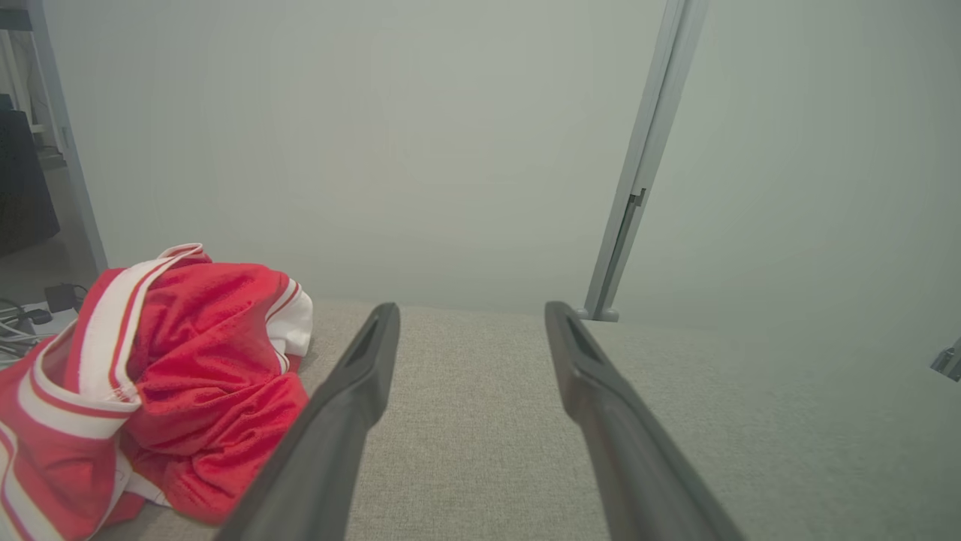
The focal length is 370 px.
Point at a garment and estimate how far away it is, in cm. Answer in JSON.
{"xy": [155, 399], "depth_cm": 18.5}
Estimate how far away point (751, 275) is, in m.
0.786
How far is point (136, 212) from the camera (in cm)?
63.6
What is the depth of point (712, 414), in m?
0.324
